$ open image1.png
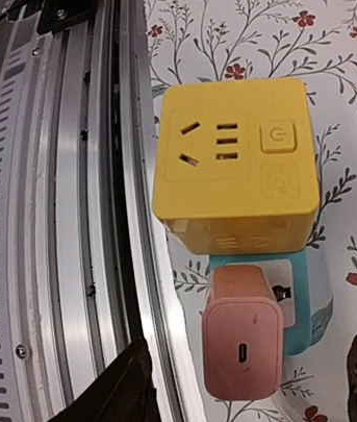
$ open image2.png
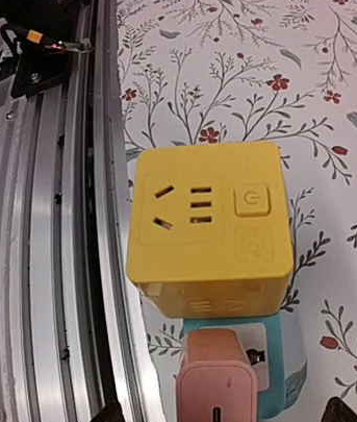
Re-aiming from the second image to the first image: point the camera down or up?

down

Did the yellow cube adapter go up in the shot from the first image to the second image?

no

